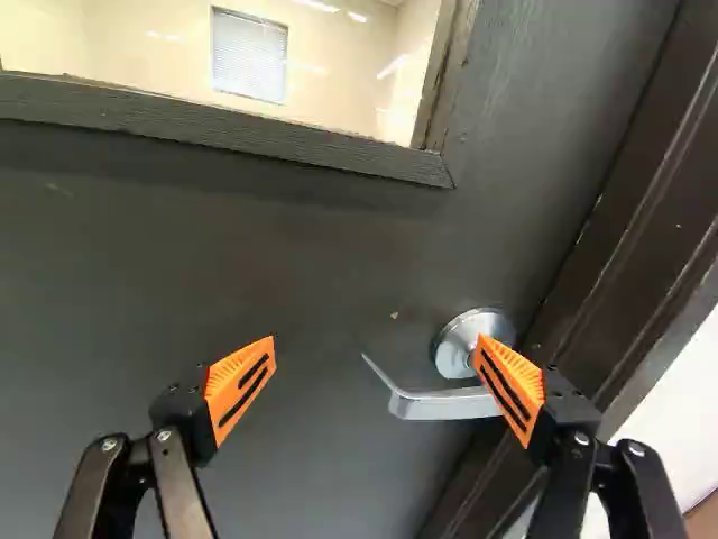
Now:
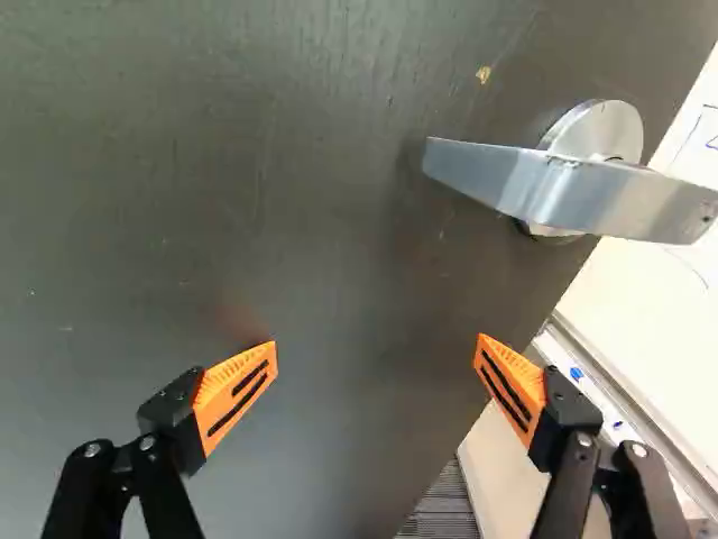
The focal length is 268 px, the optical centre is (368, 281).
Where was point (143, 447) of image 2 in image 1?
on the gripper
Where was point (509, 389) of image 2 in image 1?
on the gripper
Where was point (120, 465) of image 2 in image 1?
on the gripper
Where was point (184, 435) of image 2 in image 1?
on the gripper
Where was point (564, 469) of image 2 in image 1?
on the gripper
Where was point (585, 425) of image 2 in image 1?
on the gripper
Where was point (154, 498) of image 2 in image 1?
on the gripper
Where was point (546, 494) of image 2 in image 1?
on the gripper
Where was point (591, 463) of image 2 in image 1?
on the gripper
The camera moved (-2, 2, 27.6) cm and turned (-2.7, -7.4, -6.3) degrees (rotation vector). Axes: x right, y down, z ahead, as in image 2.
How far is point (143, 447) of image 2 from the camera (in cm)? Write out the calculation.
In image 1: it moves with the camera, so can't triangulate
Depth ≈ 9.9 cm
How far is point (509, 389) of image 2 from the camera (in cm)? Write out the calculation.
In image 1: it moves with the camera, so can't triangulate
Depth ≈ 14.0 cm
